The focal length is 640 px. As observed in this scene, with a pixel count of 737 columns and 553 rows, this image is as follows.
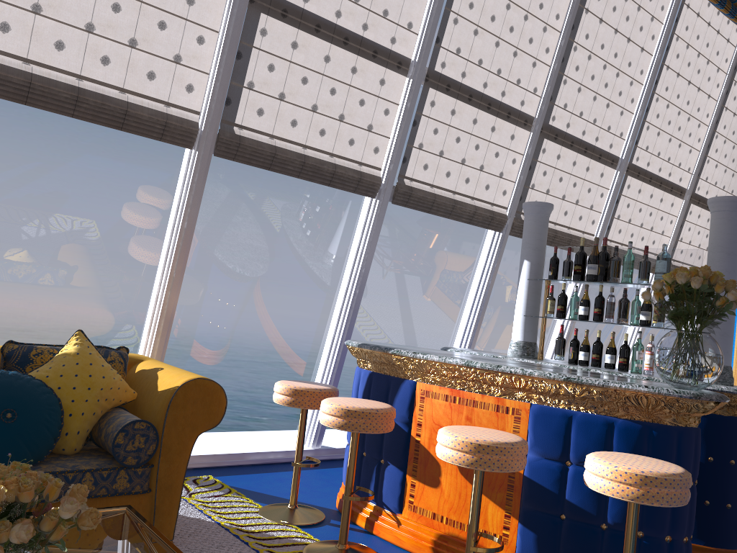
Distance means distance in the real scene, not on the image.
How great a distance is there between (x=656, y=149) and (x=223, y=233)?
65.0 feet

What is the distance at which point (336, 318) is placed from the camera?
522 cm

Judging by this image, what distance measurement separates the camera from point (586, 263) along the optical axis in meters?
4.40

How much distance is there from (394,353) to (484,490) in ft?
2.90

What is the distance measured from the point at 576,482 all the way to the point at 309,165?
2756 mm

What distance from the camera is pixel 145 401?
318 cm

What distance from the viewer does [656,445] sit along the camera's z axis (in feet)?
9.31

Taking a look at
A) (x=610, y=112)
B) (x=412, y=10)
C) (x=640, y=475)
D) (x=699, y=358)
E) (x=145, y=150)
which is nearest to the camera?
(x=640, y=475)

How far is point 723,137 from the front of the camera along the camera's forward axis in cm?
792

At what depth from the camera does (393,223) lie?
1078 inches

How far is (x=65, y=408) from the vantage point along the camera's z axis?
2.92 metres

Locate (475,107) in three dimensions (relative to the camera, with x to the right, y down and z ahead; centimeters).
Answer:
(78, -148, 537)

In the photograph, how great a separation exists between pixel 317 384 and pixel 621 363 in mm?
1918

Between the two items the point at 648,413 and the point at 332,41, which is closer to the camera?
the point at 648,413

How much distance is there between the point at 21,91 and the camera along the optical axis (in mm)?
3399

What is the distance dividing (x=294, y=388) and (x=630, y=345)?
2.19m

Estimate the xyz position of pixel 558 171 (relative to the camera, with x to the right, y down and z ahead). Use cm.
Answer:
(172, -109, 623)

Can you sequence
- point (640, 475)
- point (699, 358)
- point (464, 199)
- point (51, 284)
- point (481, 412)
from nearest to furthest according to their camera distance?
point (640, 475)
point (699, 358)
point (481, 412)
point (464, 199)
point (51, 284)

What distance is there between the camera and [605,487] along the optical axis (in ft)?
7.86

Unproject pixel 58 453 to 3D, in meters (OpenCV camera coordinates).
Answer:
(-1.49, 0.78, 2.94)

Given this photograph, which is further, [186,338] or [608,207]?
[186,338]

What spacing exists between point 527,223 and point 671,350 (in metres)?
2.00

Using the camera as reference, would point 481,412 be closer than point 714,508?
Yes
